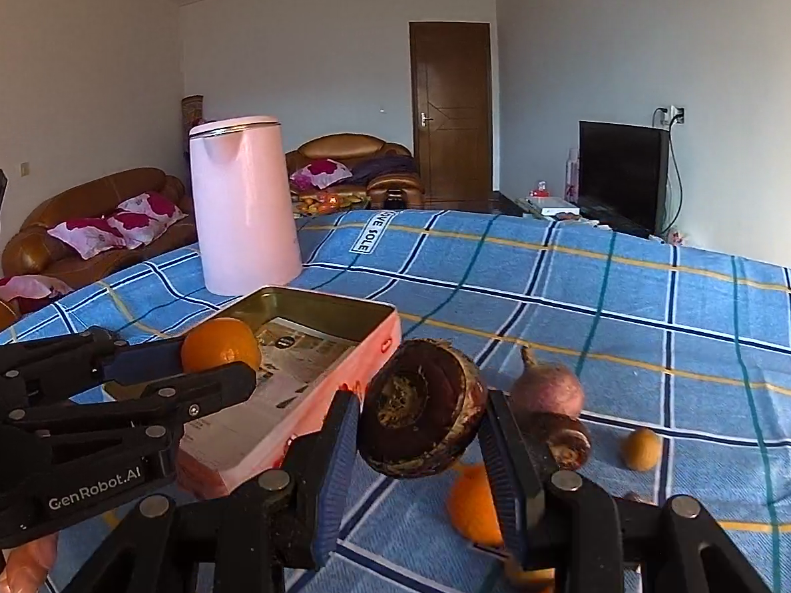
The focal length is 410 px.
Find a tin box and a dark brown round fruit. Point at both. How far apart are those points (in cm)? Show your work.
Tin box: pixel (331, 307), depth ≈ 35.8 cm
Dark brown round fruit: pixel (421, 408), depth ≈ 10.8 cm
Offset in the image plane ≈ 7.8 cm
Depth offset = 35.8 − 10.8 = 25.0 cm
Total distance = √(offset in the image plane² + depth offset²) = √(7.8² + 25.0²) = 26.2 cm
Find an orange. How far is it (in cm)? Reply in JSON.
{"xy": [222, 344], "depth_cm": 16.9}
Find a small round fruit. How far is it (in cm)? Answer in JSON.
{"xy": [642, 448], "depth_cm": 20.1}
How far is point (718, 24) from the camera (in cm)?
94.2
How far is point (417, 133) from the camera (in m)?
4.216
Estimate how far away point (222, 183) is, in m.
0.427
